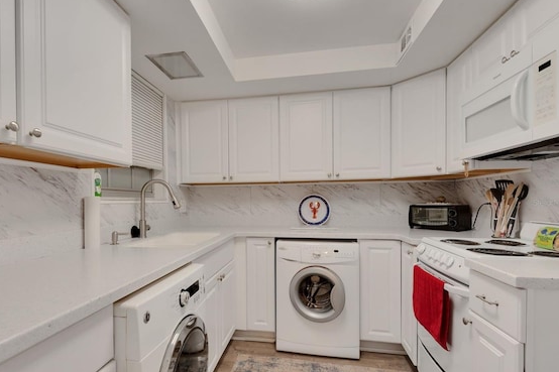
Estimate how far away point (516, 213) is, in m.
1.849
